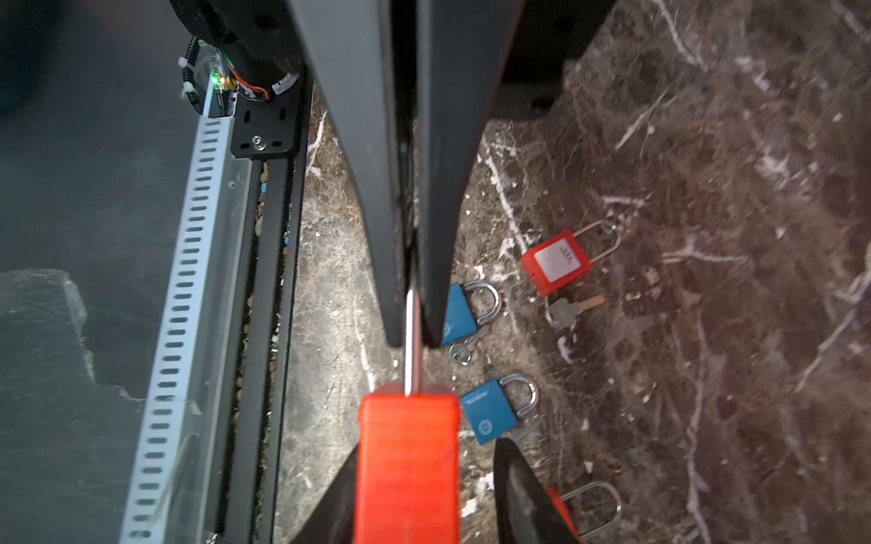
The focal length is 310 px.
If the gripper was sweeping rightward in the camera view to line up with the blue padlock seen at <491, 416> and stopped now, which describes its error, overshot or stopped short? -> stopped short
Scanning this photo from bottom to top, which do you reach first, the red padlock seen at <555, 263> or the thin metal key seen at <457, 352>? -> the thin metal key
